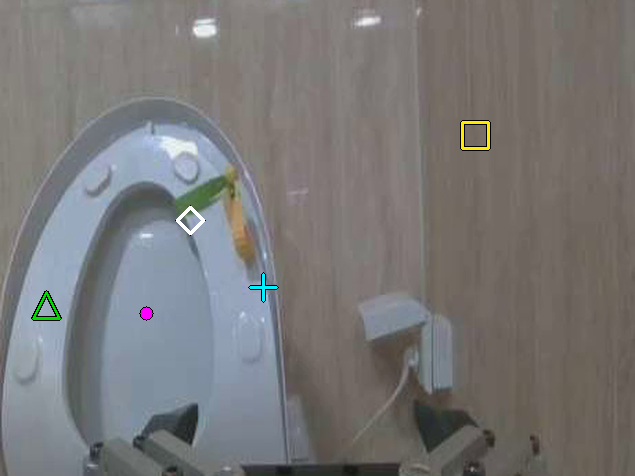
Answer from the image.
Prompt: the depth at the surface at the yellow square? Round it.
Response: Close to 67 centimetres.

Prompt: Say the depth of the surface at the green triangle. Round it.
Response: Roughly 57 centimetres.

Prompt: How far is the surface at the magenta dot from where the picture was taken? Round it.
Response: Somewhere near 63 centimetres.

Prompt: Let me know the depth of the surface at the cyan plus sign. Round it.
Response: It's about 59 centimetres away.

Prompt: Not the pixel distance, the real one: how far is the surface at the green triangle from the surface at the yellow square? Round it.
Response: It comes to 62 centimetres.

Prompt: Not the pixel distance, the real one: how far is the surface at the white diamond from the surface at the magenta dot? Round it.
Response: Around 12 centimetres.

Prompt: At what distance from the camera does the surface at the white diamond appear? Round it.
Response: Roughly 61 centimetres from the viewpoint.

